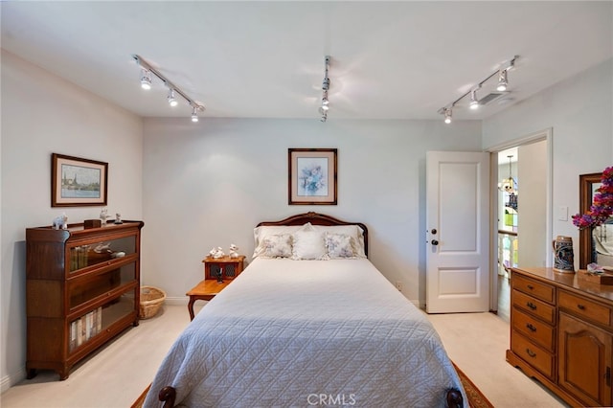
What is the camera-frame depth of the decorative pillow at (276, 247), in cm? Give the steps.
Opposite edges: (261, 245), (292, 245)
Actual size across the view ≈ 36.7 cm
Size in the image = 292 - 261 = 31 px
Focal length ≈ 250 px
Depth = focal length · actual size / size in the image = 250 · 36.7 / 31 = 296.0 cm
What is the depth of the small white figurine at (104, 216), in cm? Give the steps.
Opposite edges: (102, 207), (104, 225)
Actual size across the view ≈ 18.0 cm
Size in the image = √((104 - 102)² + (225 - 207)²) = 18 px
Depth = focal length · actual size / size in the image = 250 · 18.0 / 18 = 250.0 cm
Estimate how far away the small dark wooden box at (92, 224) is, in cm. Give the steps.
Opposite edges: (83, 224), (101, 222)
Actual size across the view ≈ 17.5 cm
Size in the image = √((101 - 83)² + (224 - 222)²) = 18 px
Depth = focal length · actual size / size in the image = 250 · 17.5 / 18 = 243.1 cm
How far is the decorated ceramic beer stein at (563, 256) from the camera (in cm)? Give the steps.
Opposite edges: (562, 235), (564, 272)
Actual size across the view ≈ 29.9 cm
Size in the image = √((564 - 562)² + (272 - 235)²) = 37 px
Depth = focal length · actual size / size in the image = 250 · 29.9 / 37 = 202.0 cm
